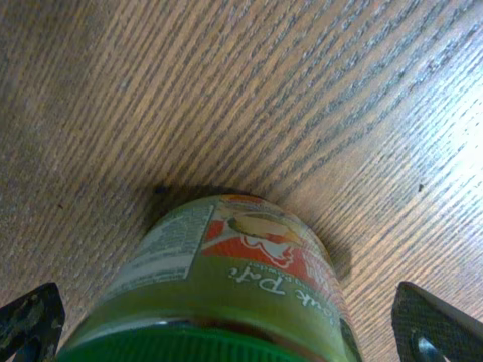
sideways and vertical correction to aim the gripper at the green-lidded jar? Roughly is fine.
Left: 1 millimetre and up: 26 millimetres
What depth would a depth sensor at the camera report for the green-lidded jar? Roughly is fine.
61 millimetres
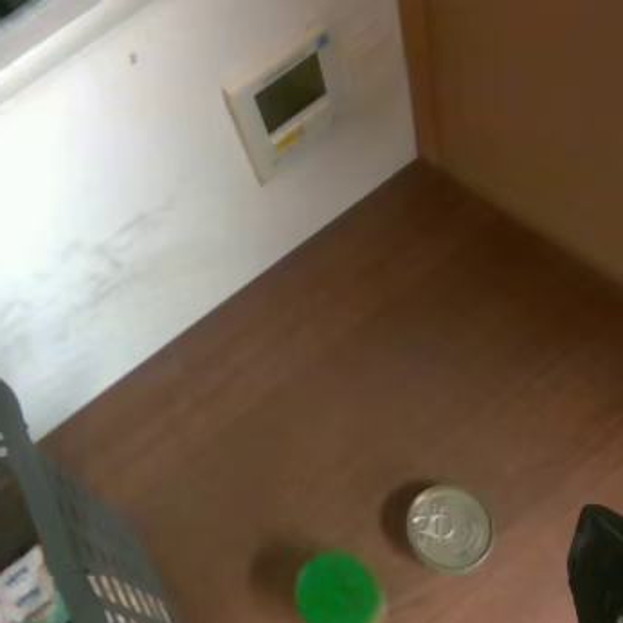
sideways and vertical correction to aim the gripper at the green-lidded jar? Roughly is fine.
Right: 53 millimetres and down: 324 millimetres
What depth would a depth sensor at the camera report for the green-lidded jar? Roughly is fine.
473 millimetres
